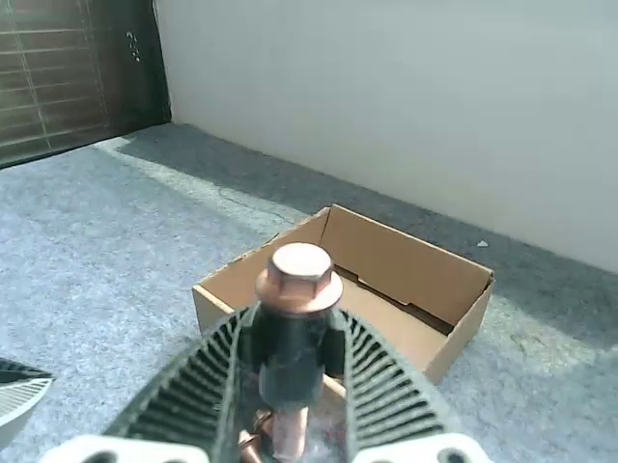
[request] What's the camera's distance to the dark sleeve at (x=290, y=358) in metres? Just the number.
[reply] 0.110
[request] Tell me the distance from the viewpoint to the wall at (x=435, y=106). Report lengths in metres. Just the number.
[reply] 0.442
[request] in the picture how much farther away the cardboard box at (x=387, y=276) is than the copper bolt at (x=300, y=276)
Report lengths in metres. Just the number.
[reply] 0.253
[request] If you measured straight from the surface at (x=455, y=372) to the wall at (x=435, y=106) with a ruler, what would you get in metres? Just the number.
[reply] 0.266
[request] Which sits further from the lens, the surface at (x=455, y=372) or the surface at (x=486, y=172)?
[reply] surface at (x=486, y=172)
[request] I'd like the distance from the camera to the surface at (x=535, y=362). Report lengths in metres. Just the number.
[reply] 0.310
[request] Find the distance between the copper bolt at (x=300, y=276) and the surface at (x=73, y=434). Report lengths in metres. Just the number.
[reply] 0.233
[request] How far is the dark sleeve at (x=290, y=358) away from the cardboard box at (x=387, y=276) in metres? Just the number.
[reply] 0.255
